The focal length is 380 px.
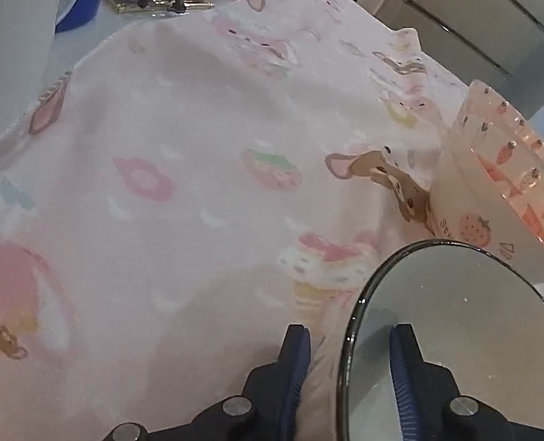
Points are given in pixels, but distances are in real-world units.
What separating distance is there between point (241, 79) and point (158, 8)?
101mm

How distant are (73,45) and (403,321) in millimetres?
221

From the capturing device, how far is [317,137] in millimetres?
209

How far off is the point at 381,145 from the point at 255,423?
0.194 m

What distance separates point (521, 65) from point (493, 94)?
1.115 meters

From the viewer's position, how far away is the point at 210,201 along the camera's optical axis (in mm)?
151

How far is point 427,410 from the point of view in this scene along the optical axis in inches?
2.70

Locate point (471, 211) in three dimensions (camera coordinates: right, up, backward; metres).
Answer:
(0.095, 0.005, -0.162)

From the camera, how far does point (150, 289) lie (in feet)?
0.386

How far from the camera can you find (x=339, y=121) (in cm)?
22.9

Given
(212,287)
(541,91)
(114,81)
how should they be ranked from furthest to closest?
(541,91), (114,81), (212,287)

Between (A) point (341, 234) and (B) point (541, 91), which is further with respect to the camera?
(B) point (541, 91)

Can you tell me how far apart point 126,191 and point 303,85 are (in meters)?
0.136

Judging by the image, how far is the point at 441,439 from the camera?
6.1cm

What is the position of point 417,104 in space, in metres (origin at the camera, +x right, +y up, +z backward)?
(0.132, 0.111, -0.320)

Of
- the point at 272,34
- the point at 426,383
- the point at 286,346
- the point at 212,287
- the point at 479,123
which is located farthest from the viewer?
the point at 272,34

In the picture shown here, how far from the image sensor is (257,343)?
0.120m

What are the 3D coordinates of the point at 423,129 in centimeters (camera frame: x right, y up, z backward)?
(11.3, 7.1, -26.2)

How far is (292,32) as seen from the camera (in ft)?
1.012

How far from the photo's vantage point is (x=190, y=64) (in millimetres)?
192

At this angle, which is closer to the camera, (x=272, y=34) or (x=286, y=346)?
(x=286, y=346)

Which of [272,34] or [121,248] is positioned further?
[272,34]

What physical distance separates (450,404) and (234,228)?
103 millimetres
